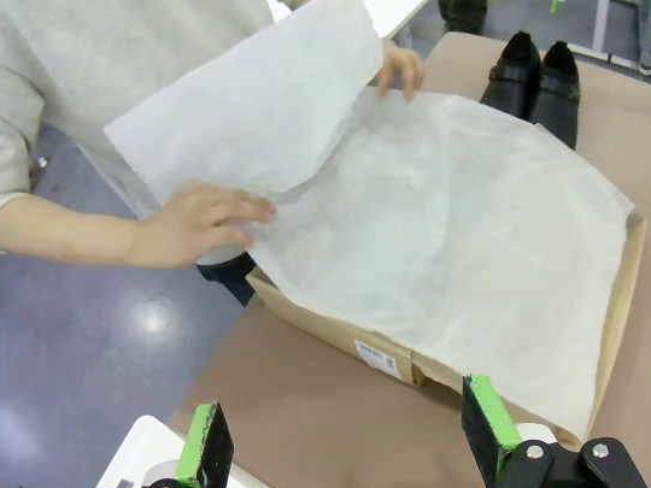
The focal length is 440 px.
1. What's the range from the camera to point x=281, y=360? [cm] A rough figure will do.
That's 56cm.
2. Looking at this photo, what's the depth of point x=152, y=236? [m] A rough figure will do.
About 0.41m from the camera.
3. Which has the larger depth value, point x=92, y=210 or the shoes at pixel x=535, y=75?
point x=92, y=210
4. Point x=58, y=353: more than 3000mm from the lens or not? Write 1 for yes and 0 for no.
0
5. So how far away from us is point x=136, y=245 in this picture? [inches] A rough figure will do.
Close to 16in.
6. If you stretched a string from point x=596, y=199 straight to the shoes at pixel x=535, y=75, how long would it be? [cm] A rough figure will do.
It's about 28cm.
